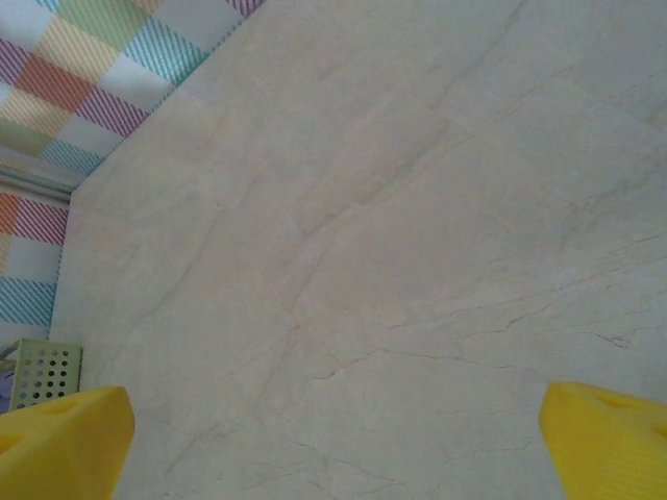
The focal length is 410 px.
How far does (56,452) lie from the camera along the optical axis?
7.0 cm

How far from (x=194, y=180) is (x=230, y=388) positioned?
0.893ft

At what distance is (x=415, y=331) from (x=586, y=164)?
0.471ft

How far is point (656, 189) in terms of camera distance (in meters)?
0.207

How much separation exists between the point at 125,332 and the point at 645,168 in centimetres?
57.4

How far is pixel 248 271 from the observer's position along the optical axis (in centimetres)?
40.7

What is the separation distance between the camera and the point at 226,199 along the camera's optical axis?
46.3 cm

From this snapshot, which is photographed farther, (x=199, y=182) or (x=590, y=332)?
(x=199, y=182)

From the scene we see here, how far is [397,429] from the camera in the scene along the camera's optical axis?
267 mm

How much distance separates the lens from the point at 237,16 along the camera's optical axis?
561 millimetres

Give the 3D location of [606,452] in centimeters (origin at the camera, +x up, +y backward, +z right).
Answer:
(-3.6, -7.3, 5.0)

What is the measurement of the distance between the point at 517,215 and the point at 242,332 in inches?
10.36

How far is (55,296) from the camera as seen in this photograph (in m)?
0.770

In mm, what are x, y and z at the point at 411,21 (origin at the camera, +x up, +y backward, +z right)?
(195, -344, 70)

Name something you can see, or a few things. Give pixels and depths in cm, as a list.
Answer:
- plaid wall (83, 73): 62.5 cm
- perforated basket (47, 370): 58.4 cm

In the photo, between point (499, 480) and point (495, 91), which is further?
point (495, 91)

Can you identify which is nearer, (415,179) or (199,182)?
(415,179)

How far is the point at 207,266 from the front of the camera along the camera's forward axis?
1.499 ft
